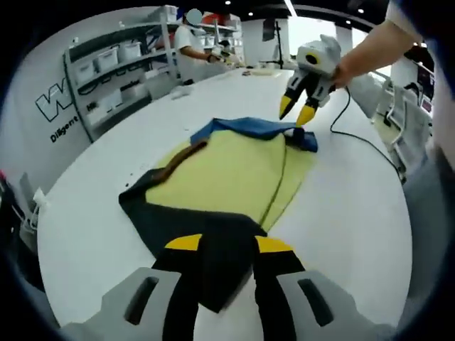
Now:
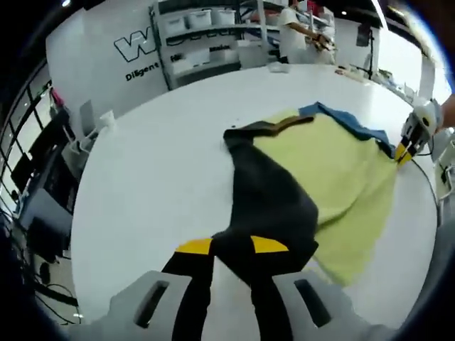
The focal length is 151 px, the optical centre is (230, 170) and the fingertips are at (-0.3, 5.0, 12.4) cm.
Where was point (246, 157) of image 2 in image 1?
[142, 216]
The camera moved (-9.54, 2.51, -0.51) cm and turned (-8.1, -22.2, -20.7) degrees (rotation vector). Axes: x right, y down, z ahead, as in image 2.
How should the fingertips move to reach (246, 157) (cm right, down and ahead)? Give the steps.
In image 1: (142, 216)
Lens distortion: too large to triangulate
Estimated depth: about 25.4 cm
Right of the camera = (x - centre x) * depth / focal length = (246 - 230) * 25.4 / 151 = 2.7 cm
Down from the camera = (y - centre y) * depth / focal length = (157 - 170) * 25.4 / 151 = -2.2 cm
Offset = (right, down, depth) - fingertips = (2.7, -2.2, 25.4) - (-0.3, 5.0, 12.4) = (3.0, -7.2, 13.0) cm
Would the fingertips close on that exact spot? no
